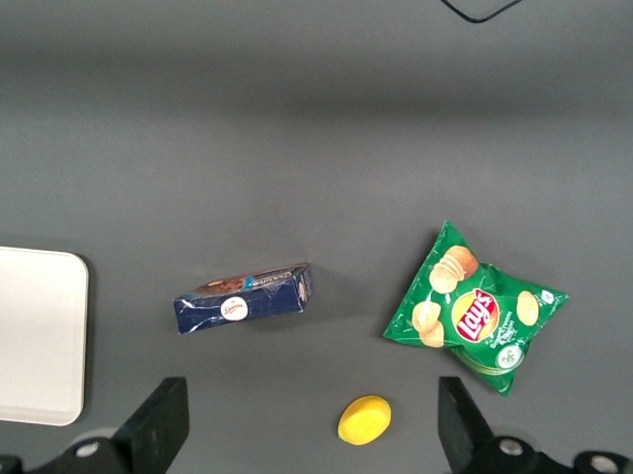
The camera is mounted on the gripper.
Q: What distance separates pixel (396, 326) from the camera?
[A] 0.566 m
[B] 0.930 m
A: A
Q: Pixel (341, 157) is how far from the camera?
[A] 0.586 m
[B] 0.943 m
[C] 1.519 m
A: A
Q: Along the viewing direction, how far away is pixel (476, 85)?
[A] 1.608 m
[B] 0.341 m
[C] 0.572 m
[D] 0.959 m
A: C
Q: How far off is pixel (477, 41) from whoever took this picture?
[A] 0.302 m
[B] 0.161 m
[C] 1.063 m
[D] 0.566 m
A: D
